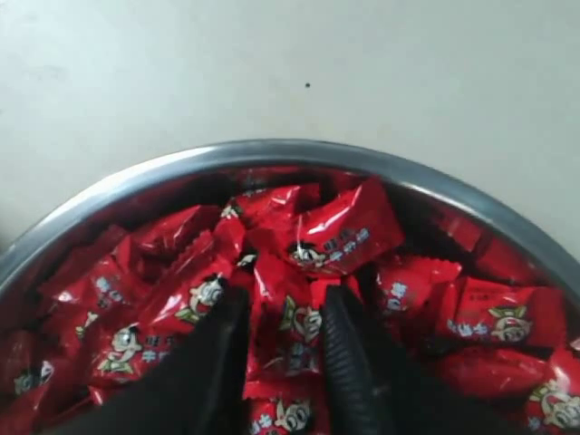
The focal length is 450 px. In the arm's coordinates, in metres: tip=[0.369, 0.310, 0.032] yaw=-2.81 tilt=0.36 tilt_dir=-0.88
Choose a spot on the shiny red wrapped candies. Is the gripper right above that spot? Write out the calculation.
Shiny red wrapped candies: pixel (298, 323)
Going straight down, the gripper lands at: (291, 306)
Offset right in the picture ≈ 0.002 m
Offset up in the picture ≈ -0.005 m
Picture right, in the arm's axes = (cos(yaw), sin(yaw)) = (cos(-2.81), sin(-2.81)) = (-0.946, -0.326)
Picture up, in the arm's axes = (-sin(yaw), cos(yaw)) = (0.326, -0.946)
Move = offset right × picture right + offset up × picture up = 0.002 × (-0.946, -0.326) + (-0.005) × (0.326, -0.946) = (-0.004, 0.004) m
Goal = tip + move = (0.369, 0.310) + (-0.004, 0.004) = (0.365, 0.314) m
Distance to move = √((-0.004)² + 0.004²) = 0.006 m
Lined up (within 0.02 m)? 0.006 < 0.02, so yes
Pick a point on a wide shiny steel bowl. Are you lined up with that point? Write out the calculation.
Wide shiny steel bowl: pixel (272, 151)
Going straight down, the gripper lands at: (291, 306)
Offset right in the picture ≈ -0.007 m
Offset up in the picture ≈ 0.045 m
Picture right, in the arm's axes = (cos(yaw), sin(yaw)) = (cos(-2.81), sin(-2.81)) = (-0.946, -0.326)
Picture up, in the arm's axes = (-sin(yaw), cos(yaw)) = (0.326, -0.946)
Move = offset right × picture right + offset up × picture up = -0.007 × (-0.946, -0.326) + 0.045 × (0.326, -0.946) = (0.021, -0.040) m
Goal = tip + move = (0.369, 0.310) + (0.021, -0.040) = (0.390, 0.270) m
Distance to move = √(0.021² + (-0.040)²) = 0.045 m
Lined up (within 0.02 m)? 0.045 ≥ 0.02, so no
